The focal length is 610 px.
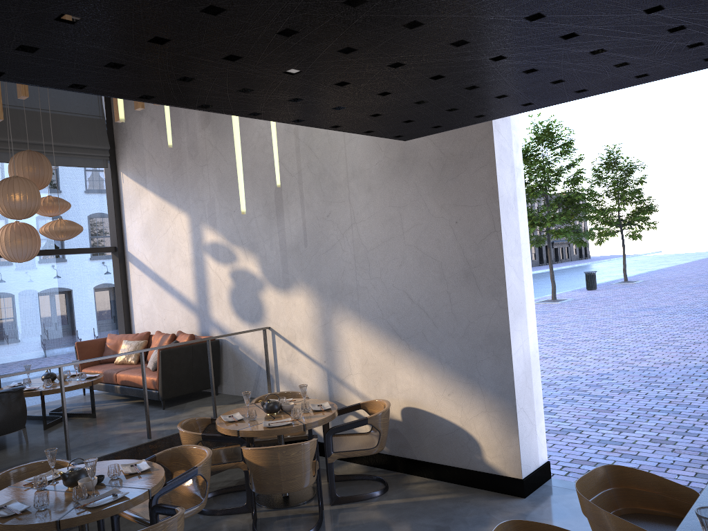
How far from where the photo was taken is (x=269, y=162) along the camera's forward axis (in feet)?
22.5

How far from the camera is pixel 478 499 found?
5.10 m

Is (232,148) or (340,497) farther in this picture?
(232,148)

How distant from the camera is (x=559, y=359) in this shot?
11.1 m

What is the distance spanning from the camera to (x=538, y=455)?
5.30m

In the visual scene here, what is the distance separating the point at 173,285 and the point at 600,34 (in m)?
8.09

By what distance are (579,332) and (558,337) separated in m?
0.70

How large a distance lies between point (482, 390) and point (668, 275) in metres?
29.3

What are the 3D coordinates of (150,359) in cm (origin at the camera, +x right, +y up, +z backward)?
(-252, -116, -758)

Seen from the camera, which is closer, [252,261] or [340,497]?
[340,497]

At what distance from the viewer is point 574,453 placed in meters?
6.17

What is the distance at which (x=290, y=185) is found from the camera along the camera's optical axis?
667 centimetres

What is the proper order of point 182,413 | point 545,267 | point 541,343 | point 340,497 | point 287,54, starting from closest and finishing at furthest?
point 287,54 < point 340,497 < point 182,413 < point 541,343 < point 545,267

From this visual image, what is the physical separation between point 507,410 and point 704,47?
467 centimetres

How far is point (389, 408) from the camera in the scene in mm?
5446

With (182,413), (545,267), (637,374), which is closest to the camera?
(182,413)

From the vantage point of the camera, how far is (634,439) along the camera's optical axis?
643 centimetres

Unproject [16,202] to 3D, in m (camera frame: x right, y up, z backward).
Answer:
(-3.62, 0.68, -6.58)

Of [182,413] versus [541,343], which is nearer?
[182,413]

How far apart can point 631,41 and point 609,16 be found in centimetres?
11

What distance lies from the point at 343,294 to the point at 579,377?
513cm

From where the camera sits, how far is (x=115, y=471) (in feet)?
13.4

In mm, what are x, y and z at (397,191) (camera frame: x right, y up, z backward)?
(403, 694, -5725)
